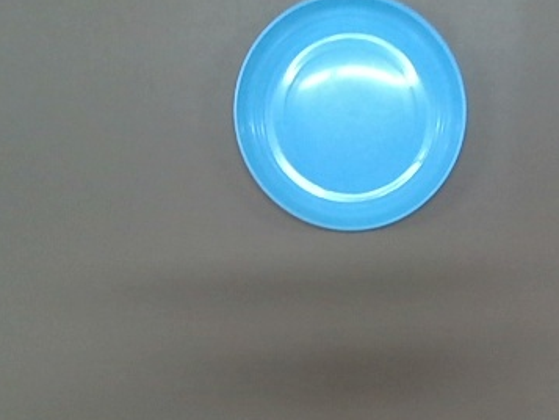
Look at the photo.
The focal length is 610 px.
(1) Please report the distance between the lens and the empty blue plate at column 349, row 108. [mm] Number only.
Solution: 541
